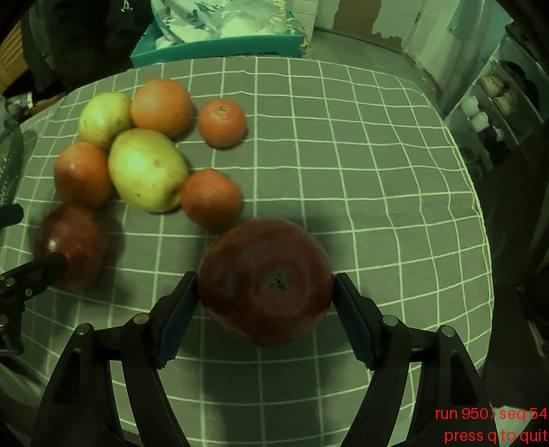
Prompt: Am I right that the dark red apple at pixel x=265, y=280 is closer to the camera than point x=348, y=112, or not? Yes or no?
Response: yes

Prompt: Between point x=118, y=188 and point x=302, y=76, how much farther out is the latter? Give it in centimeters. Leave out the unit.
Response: 9.1

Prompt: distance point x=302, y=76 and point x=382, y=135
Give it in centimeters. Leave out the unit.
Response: 11.9

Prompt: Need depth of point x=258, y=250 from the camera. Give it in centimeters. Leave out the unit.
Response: 9.3

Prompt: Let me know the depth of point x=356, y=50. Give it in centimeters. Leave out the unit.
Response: 97.4

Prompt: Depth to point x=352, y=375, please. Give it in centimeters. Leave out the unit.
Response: 12.8

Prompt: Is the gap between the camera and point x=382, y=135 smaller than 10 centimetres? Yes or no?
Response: no

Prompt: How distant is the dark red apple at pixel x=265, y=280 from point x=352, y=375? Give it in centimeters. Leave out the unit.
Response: 11.9

